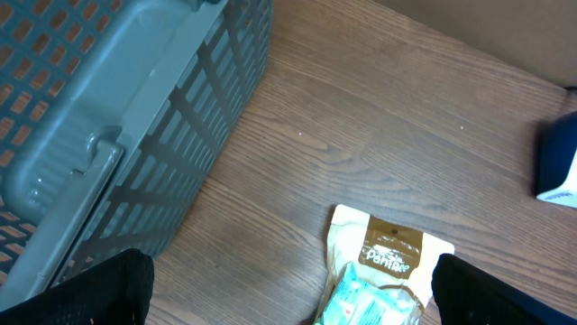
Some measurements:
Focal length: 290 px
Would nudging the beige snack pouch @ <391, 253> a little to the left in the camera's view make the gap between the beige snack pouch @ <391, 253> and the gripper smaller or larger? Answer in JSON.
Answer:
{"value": "smaller"}
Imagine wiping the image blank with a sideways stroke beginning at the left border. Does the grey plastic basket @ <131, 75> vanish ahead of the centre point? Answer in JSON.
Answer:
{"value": "yes"}
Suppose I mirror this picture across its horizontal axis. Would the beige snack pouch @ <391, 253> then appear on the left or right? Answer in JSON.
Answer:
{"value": "right"}
